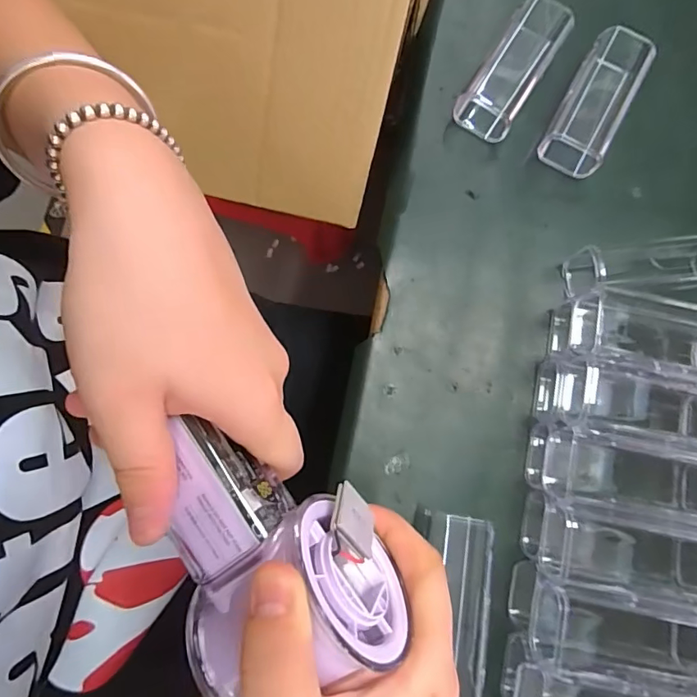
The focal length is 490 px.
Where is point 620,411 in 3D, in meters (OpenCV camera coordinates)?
(0.168, 0.039, 0.306)

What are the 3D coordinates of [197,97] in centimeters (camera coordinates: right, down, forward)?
(-10.4, -17.4, 33.4)

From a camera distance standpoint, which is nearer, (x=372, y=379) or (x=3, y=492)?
(x=3, y=492)

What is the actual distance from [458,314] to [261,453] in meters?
0.196

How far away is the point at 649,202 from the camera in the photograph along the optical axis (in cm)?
34.4

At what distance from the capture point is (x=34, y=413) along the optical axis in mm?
212

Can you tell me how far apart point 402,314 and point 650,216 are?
18.7 cm

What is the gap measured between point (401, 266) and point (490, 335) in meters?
0.076

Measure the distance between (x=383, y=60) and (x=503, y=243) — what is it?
0.474ft

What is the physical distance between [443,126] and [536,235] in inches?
4.07

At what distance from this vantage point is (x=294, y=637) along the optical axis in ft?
0.438

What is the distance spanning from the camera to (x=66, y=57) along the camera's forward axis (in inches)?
7.08

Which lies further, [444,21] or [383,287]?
[444,21]

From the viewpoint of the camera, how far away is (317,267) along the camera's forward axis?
1.091 meters

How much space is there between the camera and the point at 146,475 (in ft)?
0.517

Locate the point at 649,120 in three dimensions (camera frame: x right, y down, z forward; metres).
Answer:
(0.216, -0.164, 0.353)

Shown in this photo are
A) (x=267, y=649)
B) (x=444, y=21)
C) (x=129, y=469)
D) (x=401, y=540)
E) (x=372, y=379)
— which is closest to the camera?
(x=267, y=649)

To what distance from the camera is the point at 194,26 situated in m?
0.308

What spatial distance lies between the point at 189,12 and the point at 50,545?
1.031ft

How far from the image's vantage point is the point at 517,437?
31.7 cm

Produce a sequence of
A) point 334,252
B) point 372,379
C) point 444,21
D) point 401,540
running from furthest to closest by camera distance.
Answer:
point 334,252, point 444,21, point 372,379, point 401,540

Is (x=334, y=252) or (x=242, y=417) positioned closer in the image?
(x=242, y=417)

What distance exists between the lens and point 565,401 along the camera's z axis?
1.028ft
